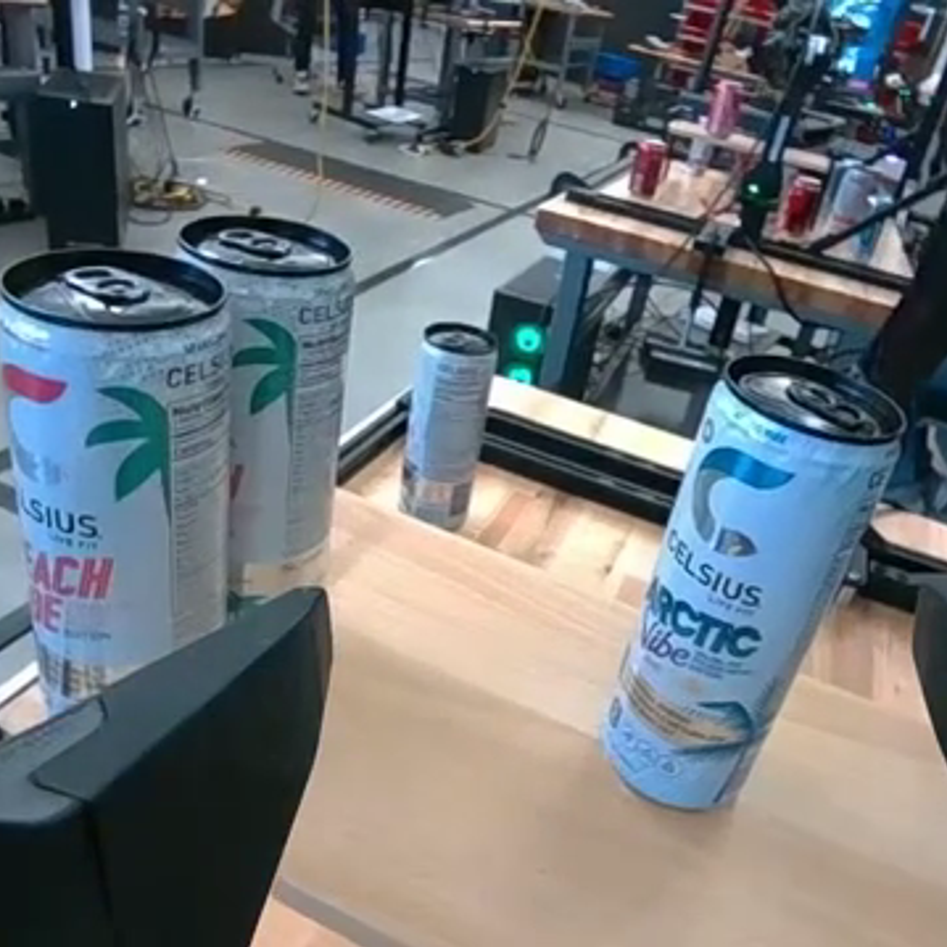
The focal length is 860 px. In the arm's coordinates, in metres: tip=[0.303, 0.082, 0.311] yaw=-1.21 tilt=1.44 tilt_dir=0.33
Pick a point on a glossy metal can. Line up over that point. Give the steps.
Glossy metal can: pixel (737, 586)
Going straight down, the gripper lands: below the image
Gap right in the image ≈ 0.061 m
Gap up in the image ≈ 0.119 m
Image right, in the arm's axes = (cos(yaw), sin(yaw)) = (cos(-1.21), sin(-1.21)) = (0.353, -0.936)
Image up, in the arm's axes = (-sin(yaw), cos(yaw)) = (0.936, 0.353)
Move = gap right * image right + gap up * image up = 0.061 * (0.353, -0.936) + 0.119 * (0.936, 0.353) = (0.133, -0.015) m
Target = tip + move = (0.303, 0.082) + (0.133, -0.015) = (0.436, 0.067) m
Distance to move = sqrt(0.133^2 + (-0.015)^2) = 0.134 m
Lined up before the move (within 0.02 m)? 0.134 >= 0.02, so no
